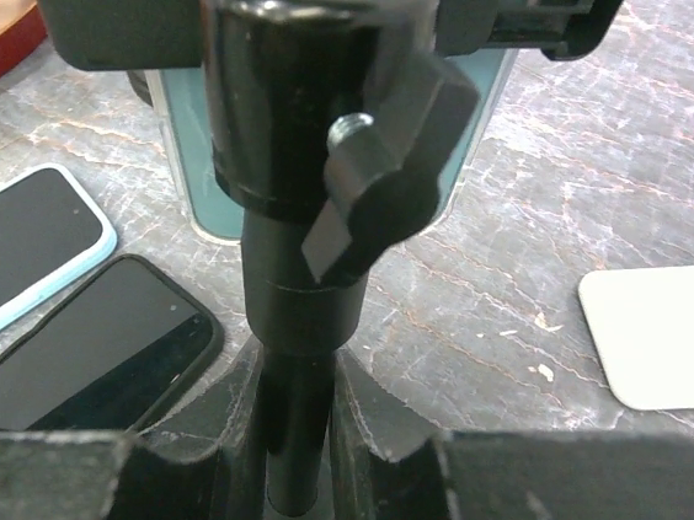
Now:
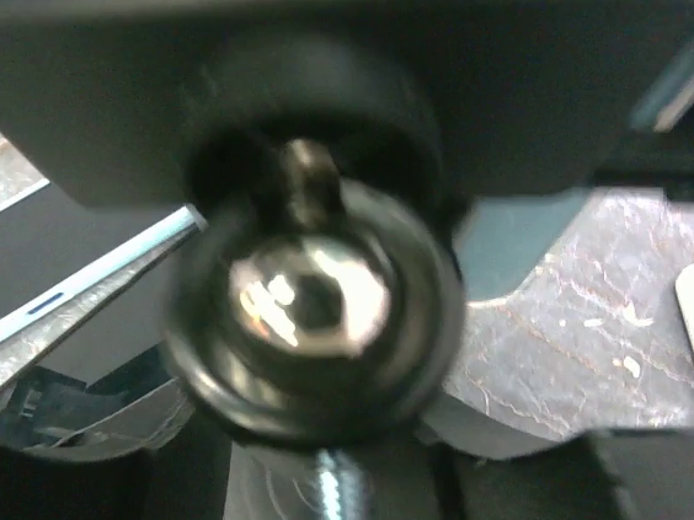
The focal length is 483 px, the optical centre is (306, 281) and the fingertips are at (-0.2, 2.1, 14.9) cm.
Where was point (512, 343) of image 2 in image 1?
[434, 359]
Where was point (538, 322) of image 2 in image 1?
[457, 336]
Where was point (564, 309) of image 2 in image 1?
[480, 320]
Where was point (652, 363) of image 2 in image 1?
[564, 366]
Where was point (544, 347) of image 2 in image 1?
[464, 360]
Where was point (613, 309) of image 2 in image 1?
[525, 317]
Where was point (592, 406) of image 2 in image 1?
[512, 414]
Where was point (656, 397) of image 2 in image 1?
[569, 400]
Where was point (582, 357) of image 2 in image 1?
[500, 366]
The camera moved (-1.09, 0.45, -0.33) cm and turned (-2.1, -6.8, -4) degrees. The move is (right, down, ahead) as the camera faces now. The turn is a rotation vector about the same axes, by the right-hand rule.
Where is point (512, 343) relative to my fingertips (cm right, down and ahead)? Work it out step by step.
Same point in image 1: (434, 359)
Lens distortion: small
Corrected for the turn = (434, 359) rotated by (2.1, 6.8, 4) degrees = (491, 355)
Parallax in x = 491 − 512 = -21 px
Pixels from centre = 491 − 306 = 185 px
Depth = (focal length × move right − pixels from centre × move ahead) ÷ parallax = (483 × (-1.09) − 185 × (-0.33)) ÷ (-21) = (-526.47 − (-61.05)) ÷ (-21) = -465.42 ÷ (-21) = 22.2 cm
Right of the camera = (x − centre x) × depth ÷ focal length = (512 − 306) × 22.2 ÷ 483 = 9.5 cm
Down from the camera = (y − centre y) × depth ÷ focal length = (343 − 281) × 22.2 ÷ 483 = 2.8 cm
Offset = (right, down, depth) − fingertips = (9.5, 2.8, 22.2) − (-0.2, 2.1, 14.9) = (9.7, 0.7, 7.3) cm
Between the fingers? no
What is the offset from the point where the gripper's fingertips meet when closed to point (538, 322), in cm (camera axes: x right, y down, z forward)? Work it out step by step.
Same point in image 1: (457, 336)
Lens distortion: small
Corrected for the turn = (457, 336) rotated by (2.1, 6.8, 4) degrees = (518, 333)
Parallax in x = 518 − 538 = -20 px
Pixels from centre = 518 − 306 = 212 px
Depth = (focal length × move right − pixels from centre × move ahead) ÷ parallax = (483 × (-1.09) − 212 × (-0.33)) ÷ (-20) = (-526.47 − (-69.96)) ÷ (-20) = -456.51 ÷ (-20) = 22.8 cm
Right of the camera = (x − centre x) × depth ÷ focal length = (538 − 306) × 22.8 ÷ 483 = 11.0 cm
Down from the camera = (y − centre y) × depth ÷ focal length = (322 − 281) × 22.8 ÷ 483 = 1.9 cm
Offset = (right, down, depth) − fingertips = (11.0, 1.9, 22.8) − (-0.2, 2.1, 14.9) = (11.2, -0.2, 7.9) cm
Between the fingers? no
